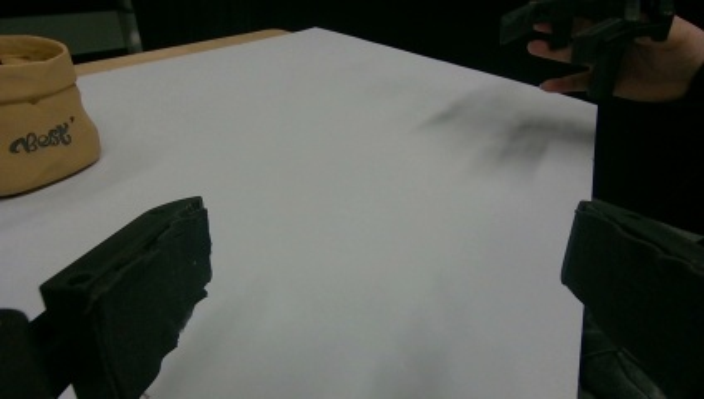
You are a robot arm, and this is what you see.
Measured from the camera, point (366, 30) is 127.9 centimetres away.
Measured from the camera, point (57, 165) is 23.4 centimetres away.
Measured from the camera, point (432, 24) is 111.3 centimetres away.
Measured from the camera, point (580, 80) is 40.1 centimetres away.
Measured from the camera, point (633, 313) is 7.1 centimetres away.
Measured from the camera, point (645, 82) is 36.7 centimetres away.
